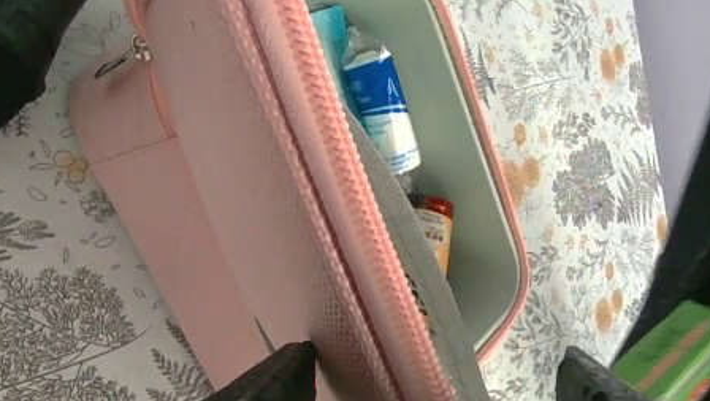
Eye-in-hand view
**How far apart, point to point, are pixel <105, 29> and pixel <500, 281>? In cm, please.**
29.8 cm

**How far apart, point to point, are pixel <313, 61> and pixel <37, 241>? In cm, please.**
28.6 cm

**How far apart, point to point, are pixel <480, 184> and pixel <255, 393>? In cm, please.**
39.4 cm

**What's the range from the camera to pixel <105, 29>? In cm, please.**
38.9 cm

